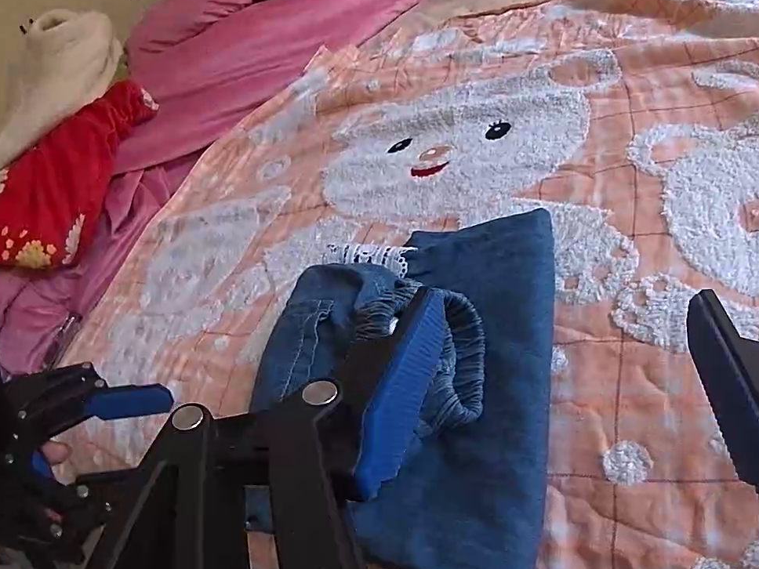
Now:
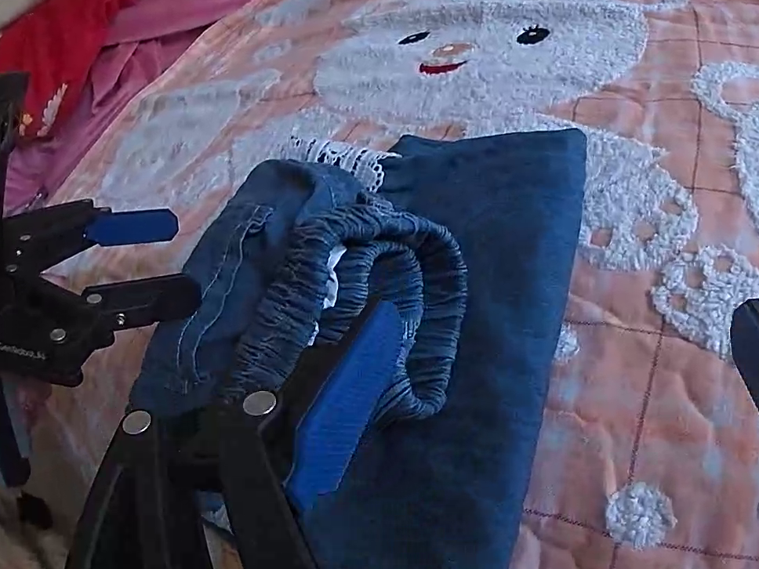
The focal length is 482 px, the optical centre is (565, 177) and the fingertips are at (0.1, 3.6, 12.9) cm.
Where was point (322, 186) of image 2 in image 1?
[367, 280]
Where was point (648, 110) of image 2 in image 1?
[596, 181]
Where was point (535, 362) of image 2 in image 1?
[540, 374]
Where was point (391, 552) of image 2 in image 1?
[460, 516]
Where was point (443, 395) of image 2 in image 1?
[481, 405]
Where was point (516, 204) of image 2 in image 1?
[509, 272]
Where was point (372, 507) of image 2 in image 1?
[438, 491]
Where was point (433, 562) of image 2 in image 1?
[495, 516]
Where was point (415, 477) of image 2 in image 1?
[470, 465]
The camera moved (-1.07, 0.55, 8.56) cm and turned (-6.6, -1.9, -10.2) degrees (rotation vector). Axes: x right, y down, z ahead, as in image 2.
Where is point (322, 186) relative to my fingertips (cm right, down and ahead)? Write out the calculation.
Match in image 1: (367, 280)
Lens distortion: large, but it mostly cancels out here
With the camera's turn undone = (367, 280) rotated by (6.6, 1.9, 10.2) degrees = (378, 188)
Shift in x = 378 − 322 = 56 px
Pixels from centre = 378 − 565 = -187 px
Depth = (focal length × move right − pixels from centre × move ahead) / shift = (482 × (-1.07) − (-187) × 8.56) / 56 = (-515.74 − (-1600.72)) / 56 = 1084.98 / 56 = 19.4 cm
Right of the camera ≈ -10.8 cm
Down from the camera ≈ 0.4 cm
Offset = (right, down, depth) − fingertips = (-10.8, 0.4, 19.4) − (0.1, 3.6, 12.9) = (-10.9, -3.2, 6.5) cm
Between the fingers? no
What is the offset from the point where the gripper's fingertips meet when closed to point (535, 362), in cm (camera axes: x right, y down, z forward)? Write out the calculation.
Match in image 1: (540, 374)
Lens distortion: too large to triangulate
Estimated depth ≈ 15.8 cm
Right of the camera ≈ -1.0 cm
Down from the camera ≈ 6.4 cm
Offset = (right, down, depth) − fingertips = (-1.0, 6.4, 15.8) − (0.1, 3.6, 12.9) = (-1.1, 2.8, 2.9) cm
Between the fingers? no
